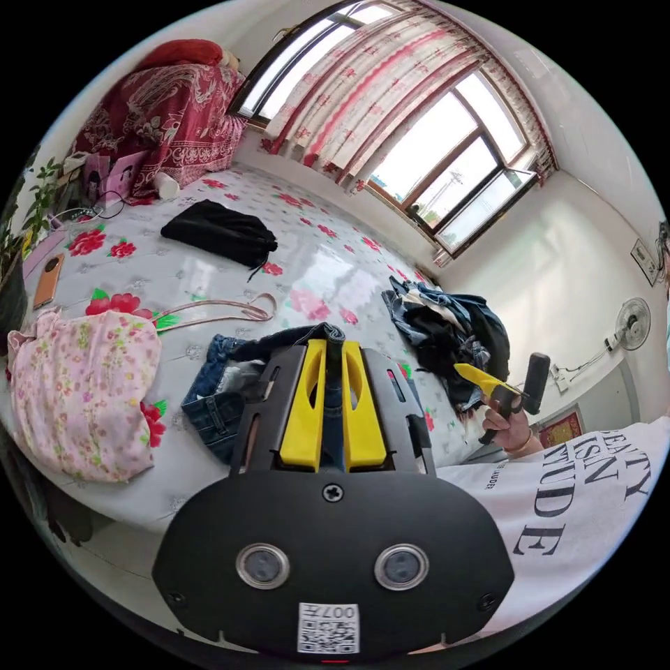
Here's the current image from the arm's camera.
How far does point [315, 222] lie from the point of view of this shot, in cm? 126.8 centimetres
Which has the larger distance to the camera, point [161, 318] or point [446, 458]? point [446, 458]
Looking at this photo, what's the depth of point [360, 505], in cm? 4.3 centimetres
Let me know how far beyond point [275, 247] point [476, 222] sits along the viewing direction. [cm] 110.4 centimetres
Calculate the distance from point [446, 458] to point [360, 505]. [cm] 88.2 centimetres
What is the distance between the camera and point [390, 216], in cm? 186.1 centimetres
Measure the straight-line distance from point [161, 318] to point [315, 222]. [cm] 123.5 centimetres
